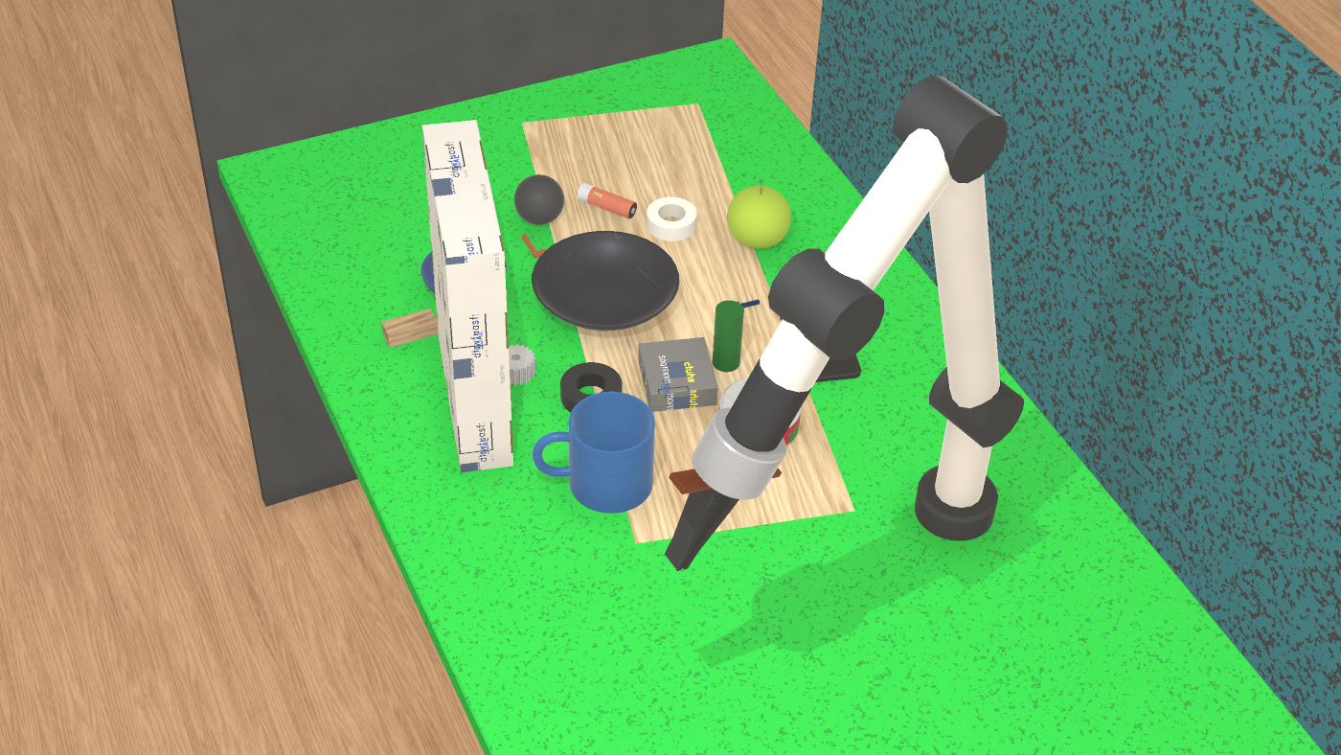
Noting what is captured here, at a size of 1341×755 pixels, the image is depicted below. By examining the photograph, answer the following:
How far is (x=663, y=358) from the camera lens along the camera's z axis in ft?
6.593

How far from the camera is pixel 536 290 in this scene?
81.78 inches

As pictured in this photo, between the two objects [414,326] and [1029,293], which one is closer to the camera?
[414,326]

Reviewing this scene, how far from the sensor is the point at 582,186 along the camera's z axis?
2.226m

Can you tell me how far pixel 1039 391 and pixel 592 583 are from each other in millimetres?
725

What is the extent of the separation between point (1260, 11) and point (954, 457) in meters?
0.503

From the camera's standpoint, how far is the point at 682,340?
2.031 m

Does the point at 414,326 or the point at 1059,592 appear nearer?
the point at 1059,592

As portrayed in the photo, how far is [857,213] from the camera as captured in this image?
1451mm

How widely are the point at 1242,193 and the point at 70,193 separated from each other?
84.86 inches

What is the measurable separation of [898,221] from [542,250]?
79.0 cm

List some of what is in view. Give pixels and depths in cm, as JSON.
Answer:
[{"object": "cylinder", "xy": [728, 335], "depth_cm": 200.0}]

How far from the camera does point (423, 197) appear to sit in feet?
7.333

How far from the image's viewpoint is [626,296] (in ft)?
6.936

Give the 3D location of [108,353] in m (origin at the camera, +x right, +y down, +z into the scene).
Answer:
(-0.890, -0.039, 2.986)

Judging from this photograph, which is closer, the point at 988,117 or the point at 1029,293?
the point at 988,117

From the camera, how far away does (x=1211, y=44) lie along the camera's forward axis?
180.4cm

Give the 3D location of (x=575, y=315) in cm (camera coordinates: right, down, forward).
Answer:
(-10.6, -6.8, 208.8)
